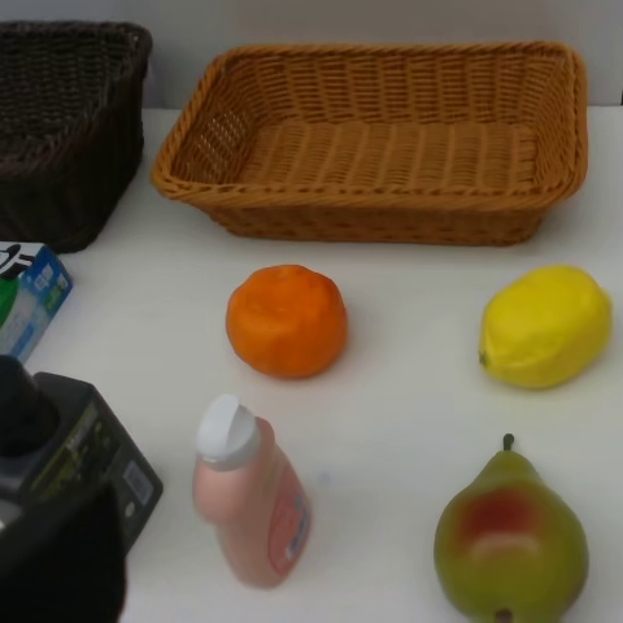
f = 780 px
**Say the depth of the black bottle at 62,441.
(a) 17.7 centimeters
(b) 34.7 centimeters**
b

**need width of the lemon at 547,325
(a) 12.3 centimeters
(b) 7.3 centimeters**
b

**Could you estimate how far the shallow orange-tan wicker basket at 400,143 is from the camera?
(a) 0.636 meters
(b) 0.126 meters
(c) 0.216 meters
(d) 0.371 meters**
a

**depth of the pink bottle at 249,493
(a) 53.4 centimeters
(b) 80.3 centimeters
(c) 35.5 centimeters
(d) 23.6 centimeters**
c

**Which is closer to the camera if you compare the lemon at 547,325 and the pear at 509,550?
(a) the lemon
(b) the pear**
b

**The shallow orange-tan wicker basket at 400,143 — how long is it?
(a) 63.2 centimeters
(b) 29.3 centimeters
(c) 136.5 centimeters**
b

